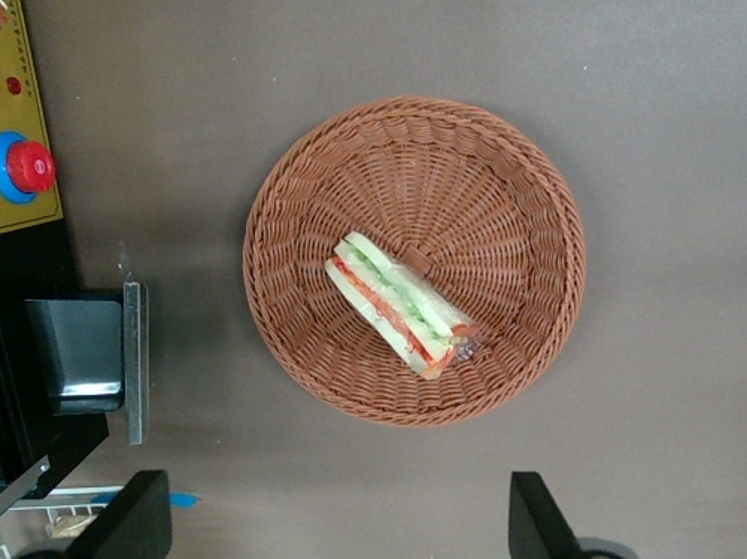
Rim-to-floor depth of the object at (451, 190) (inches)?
1.7 inches
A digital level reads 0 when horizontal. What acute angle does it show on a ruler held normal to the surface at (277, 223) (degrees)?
31 degrees
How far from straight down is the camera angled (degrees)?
18 degrees
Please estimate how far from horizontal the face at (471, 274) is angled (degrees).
4 degrees
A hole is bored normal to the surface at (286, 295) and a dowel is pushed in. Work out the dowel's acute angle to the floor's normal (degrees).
58 degrees
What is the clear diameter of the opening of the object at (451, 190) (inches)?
10.8 inches
